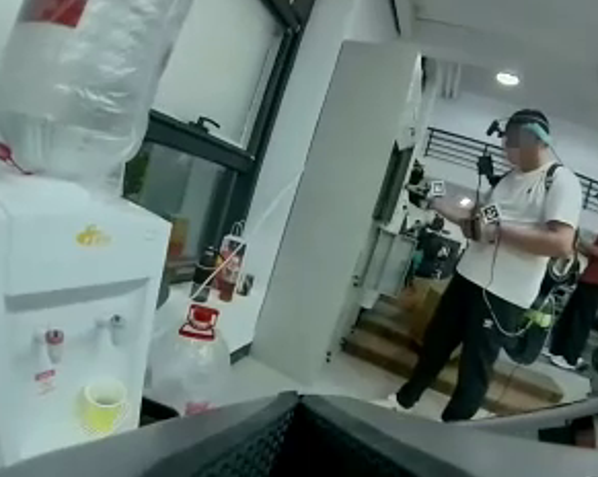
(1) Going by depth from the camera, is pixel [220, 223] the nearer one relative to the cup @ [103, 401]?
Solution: No.
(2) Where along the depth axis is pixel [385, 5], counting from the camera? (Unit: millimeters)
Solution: 2058 millimeters.
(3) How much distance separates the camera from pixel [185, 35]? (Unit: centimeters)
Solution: 107.6 centimeters.
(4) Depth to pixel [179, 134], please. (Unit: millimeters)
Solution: 1210 millimeters.
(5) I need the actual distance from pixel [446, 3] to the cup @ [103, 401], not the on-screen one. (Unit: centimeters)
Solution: 332.0 centimeters.
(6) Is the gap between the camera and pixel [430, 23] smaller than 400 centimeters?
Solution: Yes.
